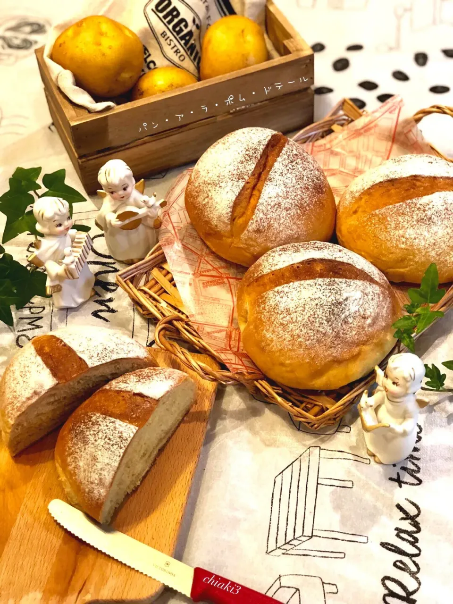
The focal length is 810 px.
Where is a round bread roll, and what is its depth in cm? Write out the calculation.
Location: (316, 314)
Endpoints: (237, 301), (394, 330)
Apparent size = √((394 - 237)² + (330 - 301)²) = 160 px
Real size ≈ 11.6 cm
Distance = focal length × real size / apparent size = 810 × 11.6 / 160 = 58.7 cm
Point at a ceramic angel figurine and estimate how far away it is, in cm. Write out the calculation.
Location: (393, 409)
Endpoints: (381, 463), (405, 353)
Apparent size = √((405 - 381)² + (463 - 353)²) = 113 px
Real size ≈ 7.7 cm
Distance = focal length × real size / apparent size = 810 × 7.7 / 113 = 55.2 cm
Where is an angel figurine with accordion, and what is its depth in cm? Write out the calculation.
Location: (62, 254)
Endpoints: (47, 197), (75, 306)
Apparent size = √((75 - 47)² + (306 - 197)²) = 113 px
Real size ≈ 8.7 cm
Distance = focal length × real size / apparent size = 810 × 8.7 / 113 = 62.4 cm
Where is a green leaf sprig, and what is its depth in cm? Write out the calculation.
Location: (420, 308)
Endpoints: (403, 343), (437, 267)
Apparent size = √((437 - 403)² + (343 - 267)²) = 83 px
Real size ≈ 5.9 cm
Distance = focal length × real size / apparent size = 810 × 5.9 / 83 = 57.6 cm
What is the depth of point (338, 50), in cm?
87.8
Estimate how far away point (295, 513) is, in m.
0.566
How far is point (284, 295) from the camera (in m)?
0.589
